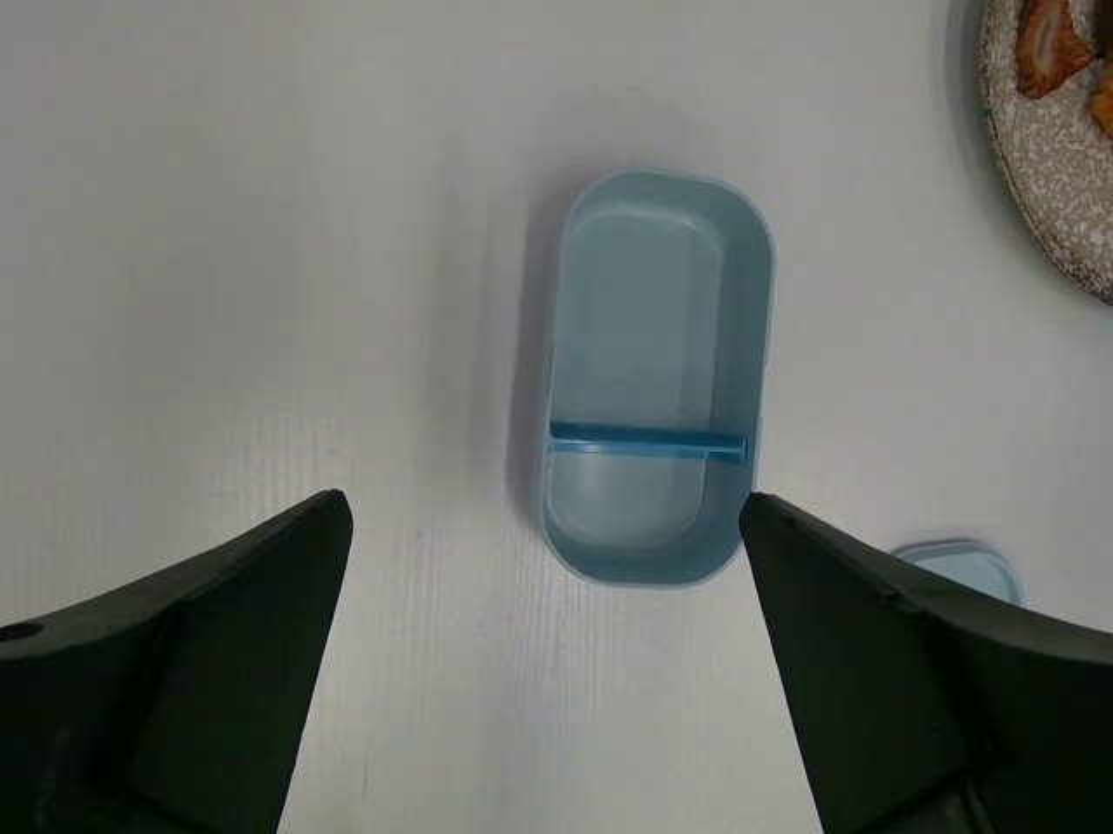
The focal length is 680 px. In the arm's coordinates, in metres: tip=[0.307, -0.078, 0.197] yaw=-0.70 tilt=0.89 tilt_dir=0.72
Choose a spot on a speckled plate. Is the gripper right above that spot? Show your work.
Speckled plate: pixel (1053, 152)
Where the gripper would land: (481, 464)
Gap right in the image ~ 0.317 m
Gap up in the image ~ 0.179 m
Image right, in the arm's axes = (cos(yaw), sin(yaw)) = (cos(-0.70), sin(-0.70)) = (0.765, -0.644)
Image up, in the arm's axes = (-sin(yaw), cos(yaw)) = (0.644, 0.765)
Move = gap right * image right + gap up * image up = 0.317 * (0.765, -0.644) + 0.179 * (0.644, 0.765) = (0.358, -0.067) m
Target = tip + move = (0.307, -0.078) + (0.358, -0.067) = (0.665, -0.145) m
Distance to move = sqrt(0.358**2 + (-0.067)**2) = 0.364 m
Lined up (within 0.02 m)? 0.364 >= 0.02, so no
